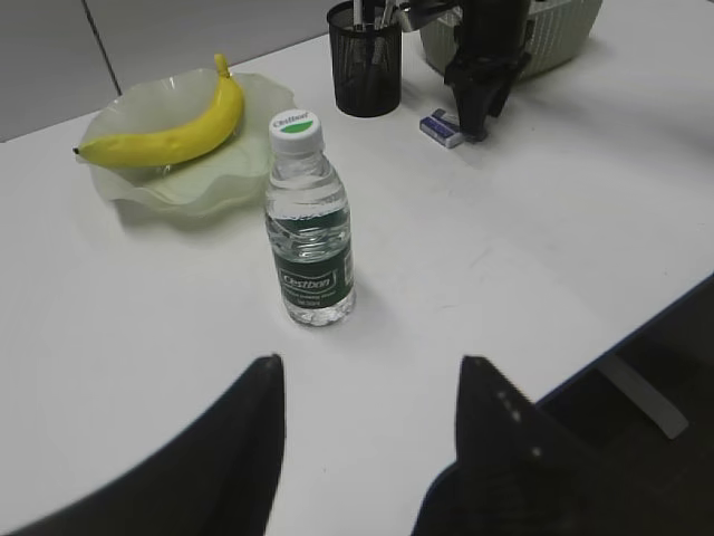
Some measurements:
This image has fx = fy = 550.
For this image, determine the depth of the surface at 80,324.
about 44.6 centimetres
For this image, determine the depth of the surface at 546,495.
about 7.0 centimetres
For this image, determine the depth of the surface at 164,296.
about 46.2 centimetres
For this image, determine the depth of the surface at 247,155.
about 59.0 centimetres
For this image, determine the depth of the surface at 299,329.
about 43.2 centimetres
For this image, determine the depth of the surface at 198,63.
about 70.4 centimetres
